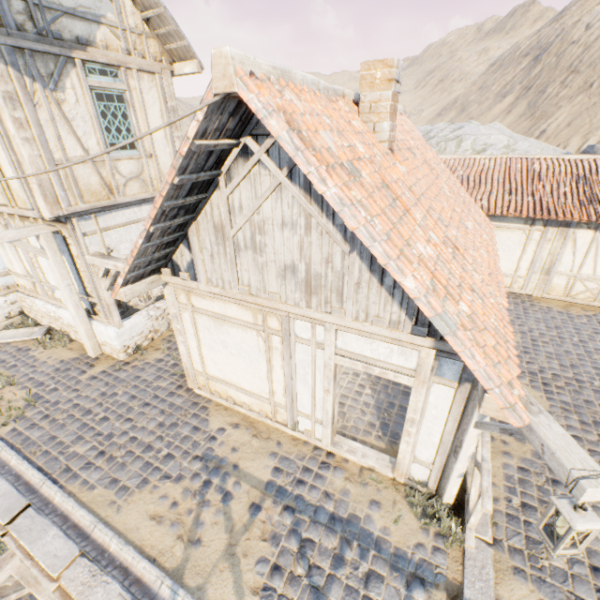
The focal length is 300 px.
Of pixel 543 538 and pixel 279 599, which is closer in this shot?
pixel 543 538

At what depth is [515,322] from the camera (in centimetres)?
970

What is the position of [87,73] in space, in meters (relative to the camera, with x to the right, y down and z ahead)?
(-4.49, -4.79, 6.35)

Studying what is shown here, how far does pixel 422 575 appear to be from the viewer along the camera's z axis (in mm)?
4180

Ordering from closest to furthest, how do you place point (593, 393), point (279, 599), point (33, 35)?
point (279, 599)
point (33, 35)
point (593, 393)

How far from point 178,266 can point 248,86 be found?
3.55m

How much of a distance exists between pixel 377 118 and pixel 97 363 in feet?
29.4

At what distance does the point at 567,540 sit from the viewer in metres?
2.74

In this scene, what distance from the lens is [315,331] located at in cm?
473

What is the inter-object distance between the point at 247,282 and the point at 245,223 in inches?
37.9

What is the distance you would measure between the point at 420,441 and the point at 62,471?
647cm

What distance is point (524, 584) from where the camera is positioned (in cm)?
407

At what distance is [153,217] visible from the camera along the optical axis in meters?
3.92

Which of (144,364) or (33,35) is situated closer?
(33,35)

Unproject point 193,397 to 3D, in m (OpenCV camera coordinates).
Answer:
(-2.52, 2.32, 7.12)

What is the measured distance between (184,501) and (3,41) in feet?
27.7

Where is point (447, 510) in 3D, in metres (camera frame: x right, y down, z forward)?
(2.41, 3.43, 4.89)

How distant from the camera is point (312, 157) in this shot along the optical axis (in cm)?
269

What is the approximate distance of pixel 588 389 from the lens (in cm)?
712

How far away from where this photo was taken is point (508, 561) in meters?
4.30

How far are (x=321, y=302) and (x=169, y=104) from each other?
7.61m

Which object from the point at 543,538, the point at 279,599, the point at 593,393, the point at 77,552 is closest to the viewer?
the point at 543,538

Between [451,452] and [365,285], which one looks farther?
[451,452]
